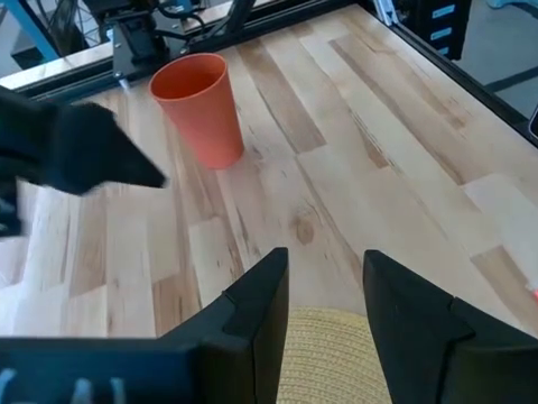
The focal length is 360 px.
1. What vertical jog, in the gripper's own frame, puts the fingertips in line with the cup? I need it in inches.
1 inch up.
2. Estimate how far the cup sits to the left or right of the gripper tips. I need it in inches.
4 inches left.
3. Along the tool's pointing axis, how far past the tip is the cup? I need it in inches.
11 inches.
